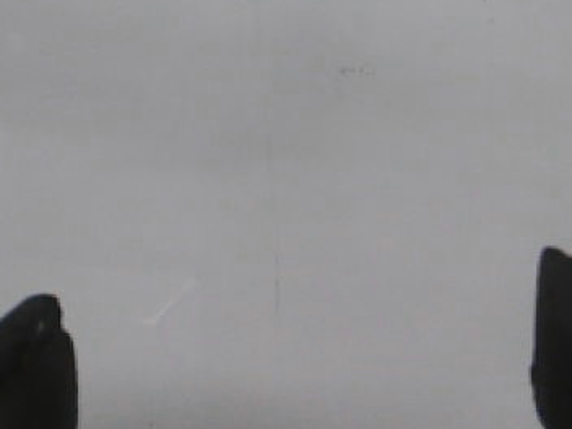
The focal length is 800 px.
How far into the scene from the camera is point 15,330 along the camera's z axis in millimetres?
102

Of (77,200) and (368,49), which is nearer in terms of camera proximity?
(368,49)

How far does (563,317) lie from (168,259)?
23.7cm

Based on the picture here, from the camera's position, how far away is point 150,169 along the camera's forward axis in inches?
12.30

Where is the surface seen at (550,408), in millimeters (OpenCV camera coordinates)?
(37, 27, 115)

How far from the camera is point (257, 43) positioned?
0.949ft

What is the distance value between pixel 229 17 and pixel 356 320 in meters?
0.134

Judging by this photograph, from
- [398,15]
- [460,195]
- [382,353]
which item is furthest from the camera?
[382,353]

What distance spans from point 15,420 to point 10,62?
0.228 m

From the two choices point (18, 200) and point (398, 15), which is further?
point (18, 200)

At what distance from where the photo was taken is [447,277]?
0.324 metres

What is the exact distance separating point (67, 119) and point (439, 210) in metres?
0.148

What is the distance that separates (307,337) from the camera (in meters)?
0.338

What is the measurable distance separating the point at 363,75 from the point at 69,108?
112mm

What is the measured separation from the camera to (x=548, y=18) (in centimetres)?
27.8

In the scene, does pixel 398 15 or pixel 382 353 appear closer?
pixel 398 15

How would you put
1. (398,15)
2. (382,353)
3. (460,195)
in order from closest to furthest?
1. (398,15)
2. (460,195)
3. (382,353)

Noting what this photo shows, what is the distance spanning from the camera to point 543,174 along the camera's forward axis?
11.94 inches

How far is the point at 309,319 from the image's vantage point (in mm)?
335

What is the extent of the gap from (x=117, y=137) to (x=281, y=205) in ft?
0.226

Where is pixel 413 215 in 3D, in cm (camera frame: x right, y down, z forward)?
(5.0, 0.0, 31.4)

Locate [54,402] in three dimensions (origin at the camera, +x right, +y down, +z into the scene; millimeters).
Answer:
(-30, 24, 108)

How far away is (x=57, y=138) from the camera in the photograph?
0.309m
